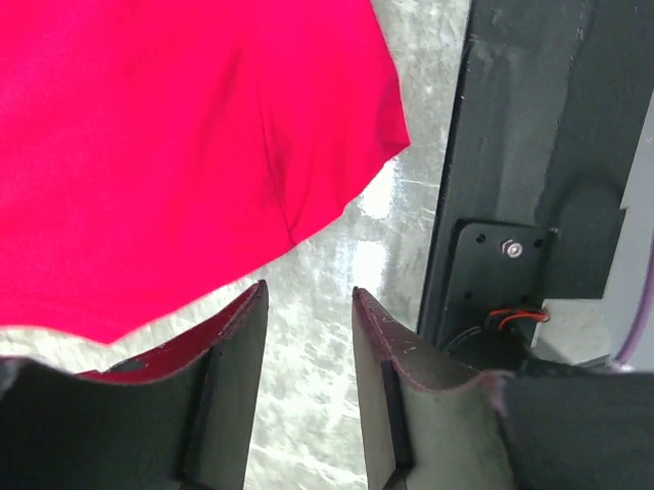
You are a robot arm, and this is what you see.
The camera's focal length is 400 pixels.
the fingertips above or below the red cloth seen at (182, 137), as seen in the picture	Below.
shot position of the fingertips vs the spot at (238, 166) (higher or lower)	Lower.
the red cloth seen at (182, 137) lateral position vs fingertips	Left 3.2 inches.
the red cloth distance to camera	9.3 inches.
